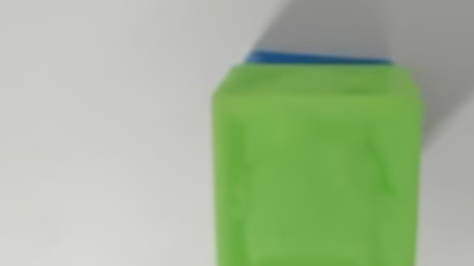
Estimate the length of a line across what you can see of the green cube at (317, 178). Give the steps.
True span ~ 5.2 cm
Opposite edges: (217, 177), (418, 179)
Apparent span = sqrt((418 - 217)**2 + (179 - 177)**2) = 201 px
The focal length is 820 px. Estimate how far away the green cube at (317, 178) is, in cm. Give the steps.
Depth = focal length * true span / apparent span = 820 * 5.2 / 201 = 21.2 cm
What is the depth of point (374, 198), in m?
0.215
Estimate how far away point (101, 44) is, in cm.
30.5
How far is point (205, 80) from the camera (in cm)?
30.8
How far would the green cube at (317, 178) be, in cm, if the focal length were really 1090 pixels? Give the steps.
Depth = focal length * true span / apparent span = 1090 * 5.2 / 201 = 28.2 cm
